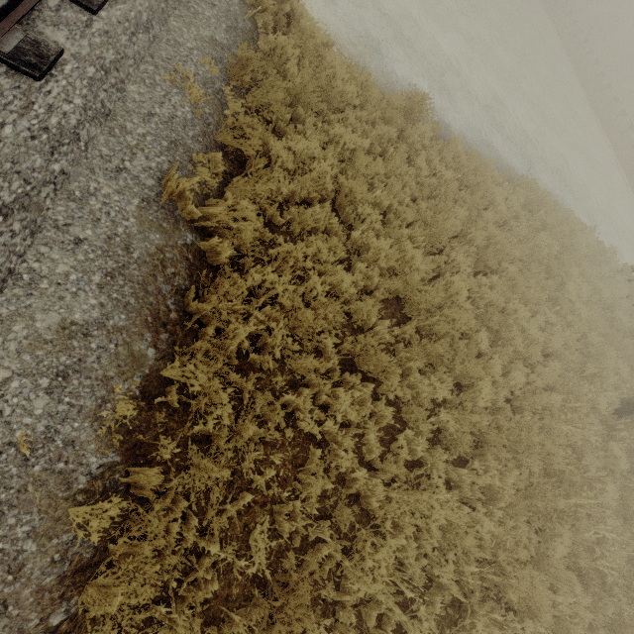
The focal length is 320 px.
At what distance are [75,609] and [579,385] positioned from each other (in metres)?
9.73

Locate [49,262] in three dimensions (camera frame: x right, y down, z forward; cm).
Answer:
(-241, -50, 286)

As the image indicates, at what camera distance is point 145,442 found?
10.3 feet

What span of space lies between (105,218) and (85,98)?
4.76ft

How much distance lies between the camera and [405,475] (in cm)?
461

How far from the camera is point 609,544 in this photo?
5.71 metres

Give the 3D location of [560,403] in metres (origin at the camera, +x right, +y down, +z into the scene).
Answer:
(5.27, 1.88, 6.87)

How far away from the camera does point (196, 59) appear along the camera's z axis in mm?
4641

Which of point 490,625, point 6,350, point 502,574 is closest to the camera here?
point 6,350

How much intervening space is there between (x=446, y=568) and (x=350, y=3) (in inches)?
556

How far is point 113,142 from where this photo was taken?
11.7 ft

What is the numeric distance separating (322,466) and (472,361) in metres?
3.36

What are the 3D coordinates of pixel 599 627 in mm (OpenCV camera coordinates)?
(4834, 5308, 5418)

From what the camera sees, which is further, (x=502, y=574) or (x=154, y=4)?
(x=502, y=574)

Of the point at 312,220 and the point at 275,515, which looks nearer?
the point at 275,515

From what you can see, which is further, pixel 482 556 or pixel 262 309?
pixel 482 556

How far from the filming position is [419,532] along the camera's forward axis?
13.9 feet

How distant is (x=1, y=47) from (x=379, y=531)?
6782 millimetres

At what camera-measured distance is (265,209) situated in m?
4.88

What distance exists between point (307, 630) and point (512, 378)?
5.39 m

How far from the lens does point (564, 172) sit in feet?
51.3

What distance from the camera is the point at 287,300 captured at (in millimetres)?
4082

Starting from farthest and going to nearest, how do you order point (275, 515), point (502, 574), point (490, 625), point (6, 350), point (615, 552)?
1. point (615, 552)
2. point (502, 574)
3. point (490, 625)
4. point (275, 515)
5. point (6, 350)
